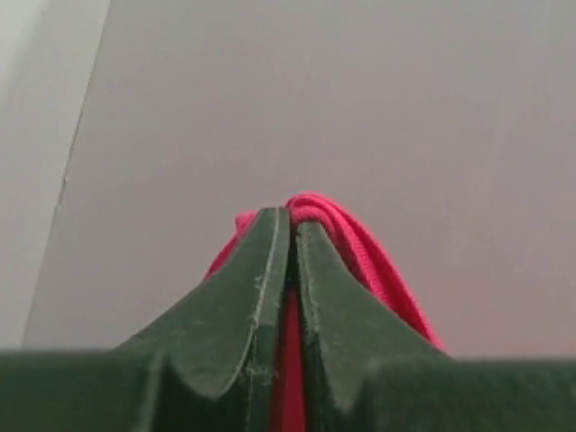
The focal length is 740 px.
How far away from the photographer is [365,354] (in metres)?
0.080

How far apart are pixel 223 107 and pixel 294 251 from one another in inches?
23.24

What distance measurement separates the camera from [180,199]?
72.7 cm

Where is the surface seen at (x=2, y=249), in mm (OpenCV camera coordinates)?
(-267, 31, 694)

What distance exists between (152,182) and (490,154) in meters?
0.326

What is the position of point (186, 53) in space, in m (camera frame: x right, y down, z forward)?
(-0.098, -0.156, 0.693)

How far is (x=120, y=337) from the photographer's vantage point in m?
0.774

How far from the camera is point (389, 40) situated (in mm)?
654

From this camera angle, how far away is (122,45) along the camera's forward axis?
27.73 inches

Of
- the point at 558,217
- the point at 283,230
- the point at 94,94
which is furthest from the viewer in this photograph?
the point at 94,94

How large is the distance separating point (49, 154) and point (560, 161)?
1.567ft

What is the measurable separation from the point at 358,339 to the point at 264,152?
0.620 meters

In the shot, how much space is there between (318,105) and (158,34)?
0.171 metres

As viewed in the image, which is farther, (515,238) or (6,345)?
(6,345)

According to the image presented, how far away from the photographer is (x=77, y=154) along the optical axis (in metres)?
0.739

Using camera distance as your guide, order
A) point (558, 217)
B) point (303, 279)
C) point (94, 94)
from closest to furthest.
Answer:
1. point (303, 279)
2. point (558, 217)
3. point (94, 94)

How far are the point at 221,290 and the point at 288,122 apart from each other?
59.6 cm

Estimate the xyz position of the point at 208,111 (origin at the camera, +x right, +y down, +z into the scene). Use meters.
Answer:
(-0.076, -0.101, 0.702)

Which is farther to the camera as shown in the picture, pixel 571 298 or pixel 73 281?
pixel 73 281

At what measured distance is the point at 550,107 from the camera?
0.641 meters

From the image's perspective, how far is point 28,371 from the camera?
35 millimetres

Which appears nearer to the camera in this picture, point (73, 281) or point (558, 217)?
point (558, 217)

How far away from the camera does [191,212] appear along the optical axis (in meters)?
0.728
